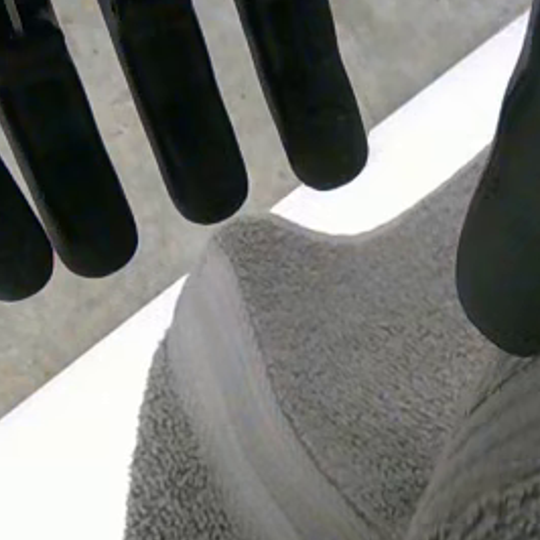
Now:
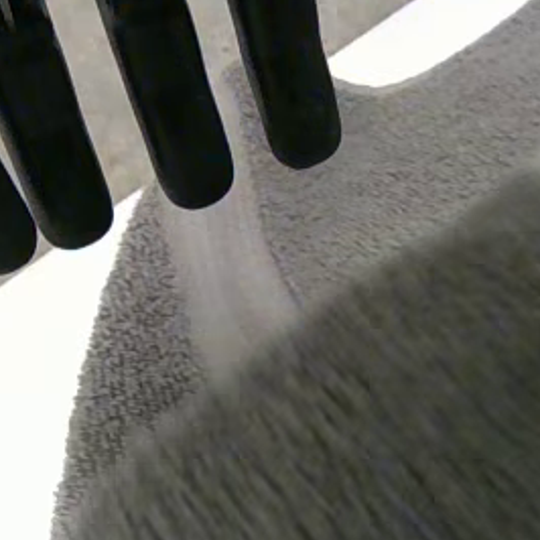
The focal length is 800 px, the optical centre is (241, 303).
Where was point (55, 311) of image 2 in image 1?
[48, 462]
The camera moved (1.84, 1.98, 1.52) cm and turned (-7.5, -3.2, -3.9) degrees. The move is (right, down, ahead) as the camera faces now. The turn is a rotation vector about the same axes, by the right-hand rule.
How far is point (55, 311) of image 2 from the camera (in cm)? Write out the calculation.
Same point in image 1: (48, 462)
Lens distortion: small
With the camera's turn undone = (48, 462) rotated by (7.5, 3.2, 3.9) degrees = (91, 343)
Disparity in x = 91 − 55 = 36 px
Pixels from centre = 91 − 241 = -150 px
Depth = (focal length × move right − pixels from centre × move ahead) ÷ disparity = (800 × 1.84 − (-150) × 1.52) ÷ 36 = (1472 − (-228)) ÷ 36 = 1700 ÷ 36 = 47.2 cm
